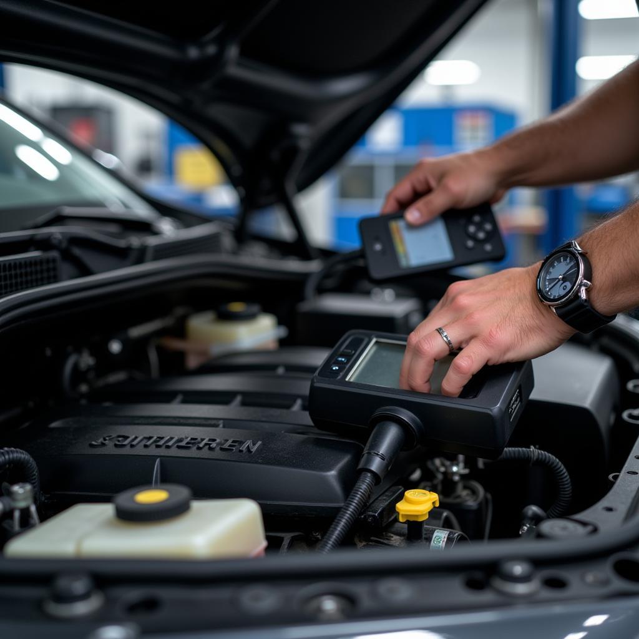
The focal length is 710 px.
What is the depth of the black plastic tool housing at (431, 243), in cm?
120.4
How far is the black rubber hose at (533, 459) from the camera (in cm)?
74.2
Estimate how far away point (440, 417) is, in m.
0.714
